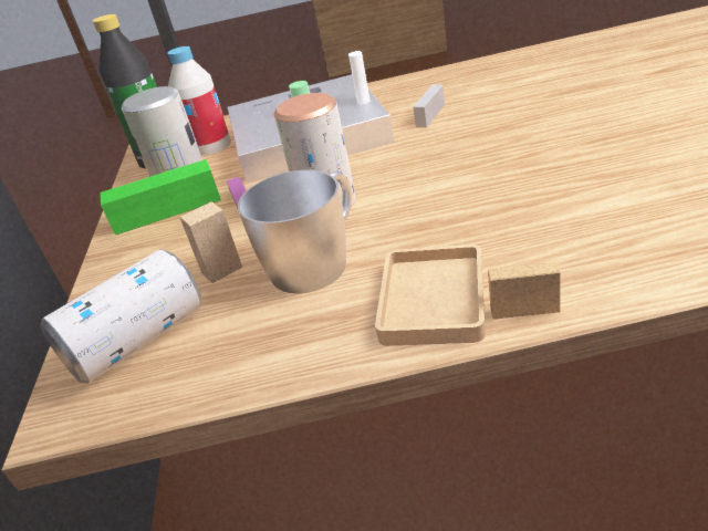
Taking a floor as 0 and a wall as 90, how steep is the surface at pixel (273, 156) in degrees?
90
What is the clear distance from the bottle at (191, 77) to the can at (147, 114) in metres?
0.014
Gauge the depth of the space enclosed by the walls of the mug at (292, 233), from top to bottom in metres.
0.081
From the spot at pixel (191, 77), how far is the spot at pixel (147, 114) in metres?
0.099
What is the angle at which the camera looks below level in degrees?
35
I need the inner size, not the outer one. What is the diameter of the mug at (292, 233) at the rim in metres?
0.090
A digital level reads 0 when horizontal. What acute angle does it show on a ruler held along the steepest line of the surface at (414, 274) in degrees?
0
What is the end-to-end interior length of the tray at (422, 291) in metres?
0.104
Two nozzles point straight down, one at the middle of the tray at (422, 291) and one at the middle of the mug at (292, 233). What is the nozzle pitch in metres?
0.137
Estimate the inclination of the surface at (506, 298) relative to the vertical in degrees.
0
